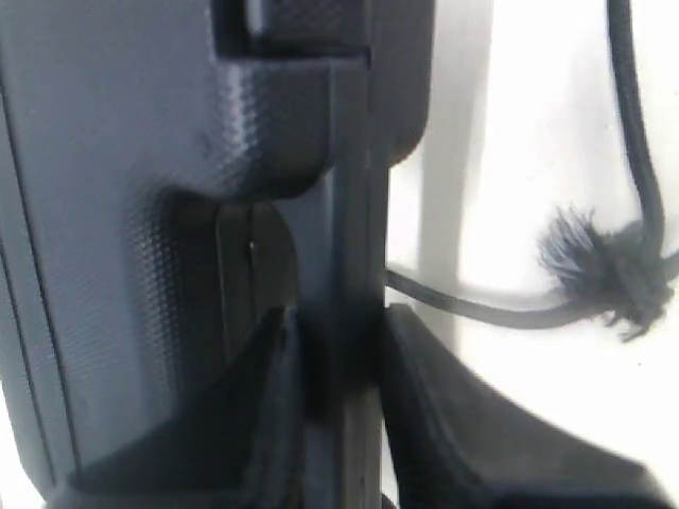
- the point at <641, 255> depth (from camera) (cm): 19
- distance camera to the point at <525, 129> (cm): 19
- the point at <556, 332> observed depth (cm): 21
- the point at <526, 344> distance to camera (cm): 21
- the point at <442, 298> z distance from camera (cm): 22
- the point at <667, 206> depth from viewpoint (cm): 18
